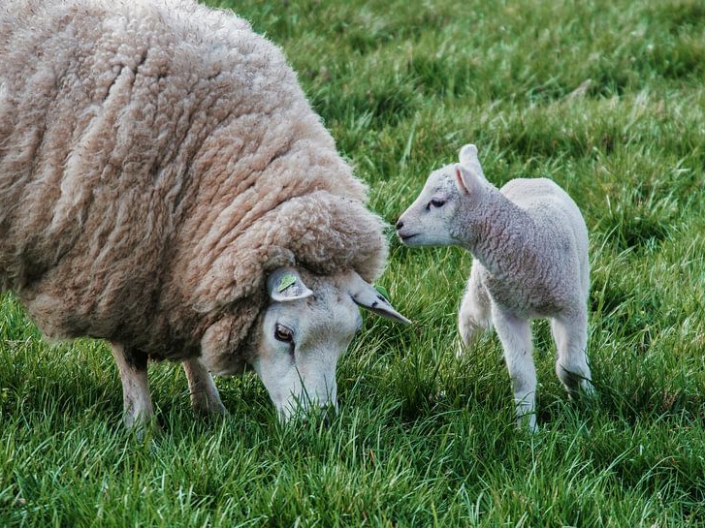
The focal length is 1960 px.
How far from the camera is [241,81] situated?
5.99 meters

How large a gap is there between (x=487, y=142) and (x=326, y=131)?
397 centimetres

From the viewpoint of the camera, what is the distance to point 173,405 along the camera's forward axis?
6.70 m

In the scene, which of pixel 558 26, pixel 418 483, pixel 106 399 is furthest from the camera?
pixel 558 26

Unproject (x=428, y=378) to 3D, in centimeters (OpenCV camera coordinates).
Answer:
(26, 40, 678)

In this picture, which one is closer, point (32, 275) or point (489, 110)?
point (32, 275)

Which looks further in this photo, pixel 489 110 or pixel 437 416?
pixel 489 110

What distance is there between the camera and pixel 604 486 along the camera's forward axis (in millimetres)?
5374

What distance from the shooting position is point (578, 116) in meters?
10.6

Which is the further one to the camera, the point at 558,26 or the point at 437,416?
the point at 558,26

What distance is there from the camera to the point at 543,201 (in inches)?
268

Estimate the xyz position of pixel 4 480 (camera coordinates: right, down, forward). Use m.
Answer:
(-0.89, 0.55, 5.02)

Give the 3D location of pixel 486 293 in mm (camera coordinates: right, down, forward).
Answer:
(478, 104, 7015)

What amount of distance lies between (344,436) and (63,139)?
3.95ft

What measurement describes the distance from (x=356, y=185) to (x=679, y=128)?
14.7ft

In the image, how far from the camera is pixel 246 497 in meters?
5.13

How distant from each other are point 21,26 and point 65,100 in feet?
1.09

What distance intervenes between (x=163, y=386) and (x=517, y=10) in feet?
24.8

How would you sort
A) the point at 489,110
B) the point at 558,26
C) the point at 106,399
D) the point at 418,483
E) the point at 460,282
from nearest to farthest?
the point at 418,483
the point at 106,399
the point at 460,282
the point at 489,110
the point at 558,26

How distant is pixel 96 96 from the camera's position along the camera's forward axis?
5759mm

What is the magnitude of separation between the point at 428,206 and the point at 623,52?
657 cm

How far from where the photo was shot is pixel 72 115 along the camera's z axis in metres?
5.74

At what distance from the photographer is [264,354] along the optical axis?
6043mm
